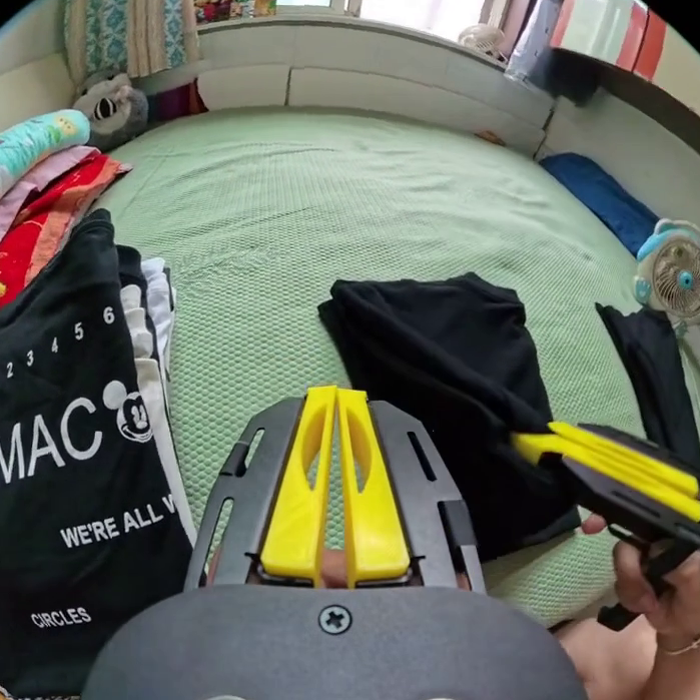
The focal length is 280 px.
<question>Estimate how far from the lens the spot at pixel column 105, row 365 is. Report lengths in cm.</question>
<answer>16.2 cm.</answer>
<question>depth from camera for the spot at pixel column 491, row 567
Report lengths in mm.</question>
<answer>213 mm.</answer>
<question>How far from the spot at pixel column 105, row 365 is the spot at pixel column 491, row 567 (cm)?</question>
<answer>40.4 cm.</answer>
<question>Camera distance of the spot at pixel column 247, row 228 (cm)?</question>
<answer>43.8 cm.</answer>
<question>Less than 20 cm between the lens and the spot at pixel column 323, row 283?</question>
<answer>Nope.</answer>
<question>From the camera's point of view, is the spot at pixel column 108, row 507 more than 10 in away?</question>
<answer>Nope.</answer>
